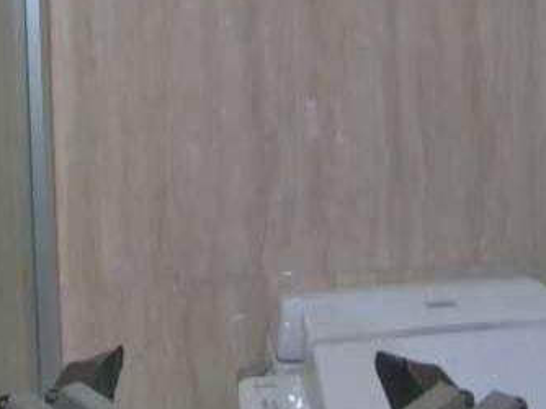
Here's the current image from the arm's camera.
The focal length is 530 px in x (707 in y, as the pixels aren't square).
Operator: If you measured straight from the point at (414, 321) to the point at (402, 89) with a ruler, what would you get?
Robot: 39.6 cm
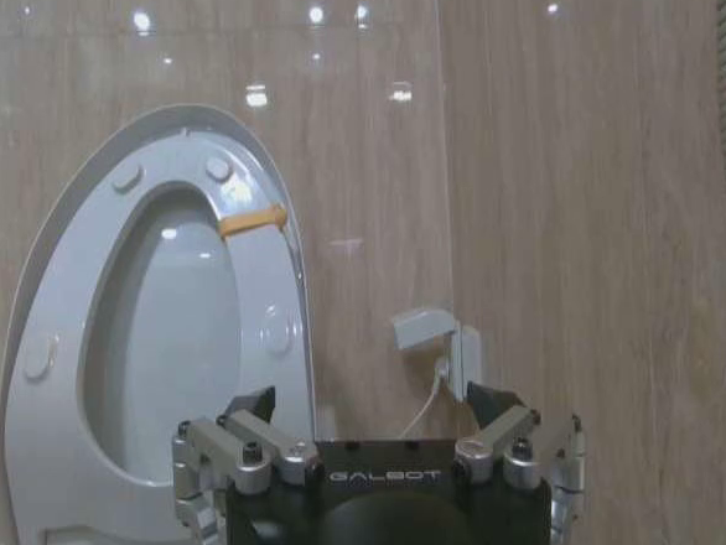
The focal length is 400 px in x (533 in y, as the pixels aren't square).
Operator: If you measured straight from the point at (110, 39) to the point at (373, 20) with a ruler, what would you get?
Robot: 57.1 cm
